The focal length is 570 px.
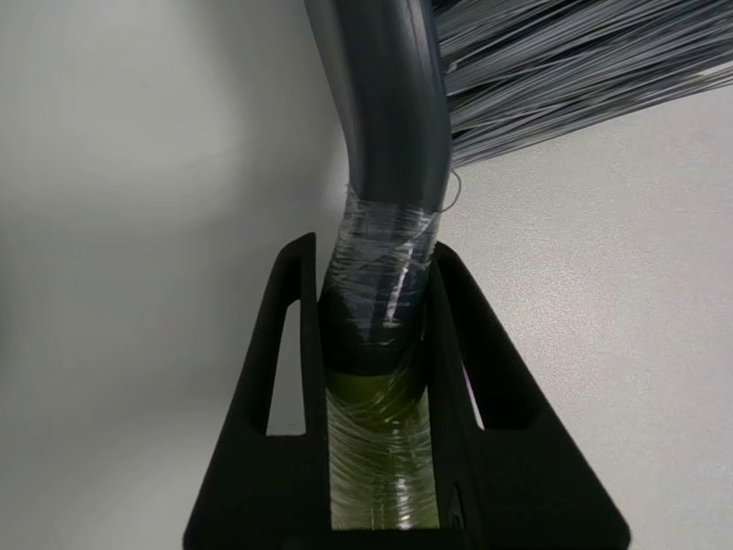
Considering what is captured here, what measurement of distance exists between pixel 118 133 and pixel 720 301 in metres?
0.164

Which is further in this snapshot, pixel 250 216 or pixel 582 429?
pixel 582 429

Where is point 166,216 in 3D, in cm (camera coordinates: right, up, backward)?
(-4.8, 1.4, -13.4)

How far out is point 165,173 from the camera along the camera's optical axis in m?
0.133

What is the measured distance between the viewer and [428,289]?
10.5 centimetres

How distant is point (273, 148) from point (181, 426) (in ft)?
0.242

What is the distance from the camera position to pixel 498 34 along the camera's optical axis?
0.383 feet

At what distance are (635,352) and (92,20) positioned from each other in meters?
0.161

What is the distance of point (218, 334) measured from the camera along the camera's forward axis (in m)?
0.140

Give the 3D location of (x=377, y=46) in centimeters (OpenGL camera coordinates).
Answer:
(0.2, 3.4, -8.7)

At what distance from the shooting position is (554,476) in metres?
0.071

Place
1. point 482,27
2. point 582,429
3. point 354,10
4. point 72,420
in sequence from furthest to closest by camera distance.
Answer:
1. point 582,429
2. point 72,420
3. point 482,27
4. point 354,10

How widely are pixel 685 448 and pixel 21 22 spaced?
205 mm

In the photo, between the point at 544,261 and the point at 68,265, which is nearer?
the point at 68,265

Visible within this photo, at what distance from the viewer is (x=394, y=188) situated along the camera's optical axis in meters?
0.095

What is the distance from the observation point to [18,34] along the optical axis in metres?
0.123

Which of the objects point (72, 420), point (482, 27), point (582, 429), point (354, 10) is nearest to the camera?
point (354, 10)

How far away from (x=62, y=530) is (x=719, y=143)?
0.199 meters

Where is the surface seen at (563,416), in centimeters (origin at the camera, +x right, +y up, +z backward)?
(5.4, -3.9, -16.0)

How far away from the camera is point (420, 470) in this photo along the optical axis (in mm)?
108

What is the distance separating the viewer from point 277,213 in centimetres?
13.9

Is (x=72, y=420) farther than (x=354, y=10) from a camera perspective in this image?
Yes

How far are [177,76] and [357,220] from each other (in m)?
0.065
